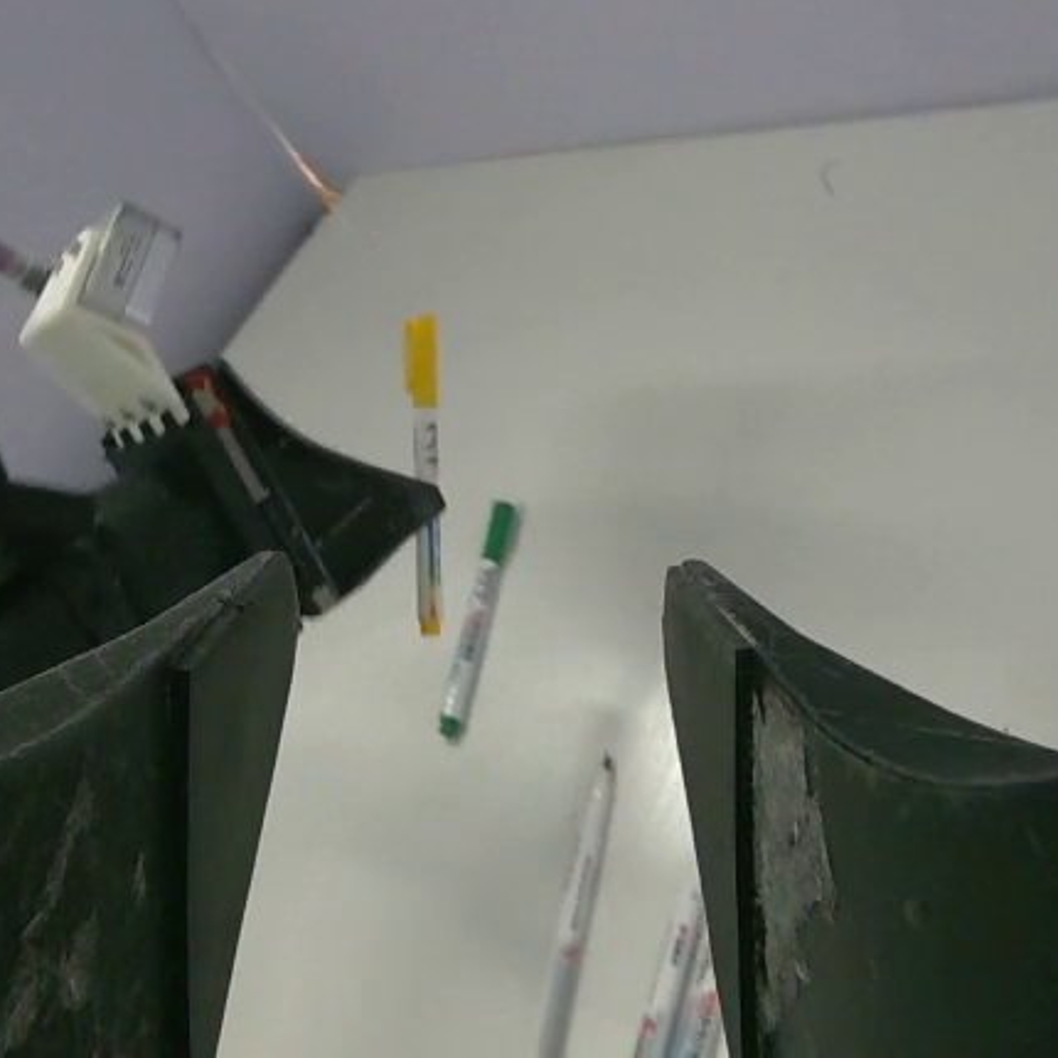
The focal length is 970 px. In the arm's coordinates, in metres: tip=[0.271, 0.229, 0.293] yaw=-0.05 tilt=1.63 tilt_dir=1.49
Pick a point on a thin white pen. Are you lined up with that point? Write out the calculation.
Thin white pen: at (574, 933)
Spot straight below the gripper: (877, 1004)
Gap right in the picture ≈ -0.112 m
Gap up in the picture ≈ 0.037 m
Picture right, in the arm's axes = (cos(yaw), sin(yaw)) = (cos(-0.05), sin(-0.05)) = (0.999, -0.050)
Picture up, in the arm's axes = (-sin(yaw), cos(yaw)) = (0.050, 0.999)
Move = gap right × picture right + gap up × picture up = -0.112 × (0.999, -0.050) + 0.037 × (0.050, 0.999) = (-0.110, 0.043) m
Target = tip + move = (0.271, 0.229) + (-0.110, 0.043) = (0.161, 0.272) m
Distance to move = √((-0.110)² + 0.043²) = 0.118 m
Lined up (within 0.02 m)? 0.118 ≥ 0.02, so no
